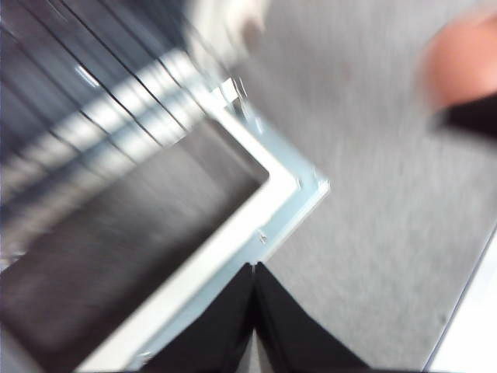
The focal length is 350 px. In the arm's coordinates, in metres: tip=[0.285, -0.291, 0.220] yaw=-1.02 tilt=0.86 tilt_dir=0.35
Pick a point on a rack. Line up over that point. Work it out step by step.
Rack: pixel (70, 101)
Where the gripper would land: (201, 329)
Offset right in the image ≈ -0.133 m
Offset up in the image ≈ 0.183 m
Image right, in the arm's axes = (cos(yaw), sin(yaw)) = (cos(-1.02), sin(-1.02)) = (0.523, -0.852)
Image up, in the arm's axes = (-sin(yaw), cos(yaw)) = (0.852, 0.523)
Move = offset right × image right + offset up × image up = -0.133 × (0.523, -0.852) + 0.183 × (0.852, 0.523) = (0.086, 0.209) m
Target = tip + move = (0.285, -0.291) + (0.086, 0.209) = (0.371, -0.082) m
Length of the move = √(0.086² + 0.209²) = 0.226 m
Lined up already (within 0.02 m)? 0.226 ≥ 0.02, so no
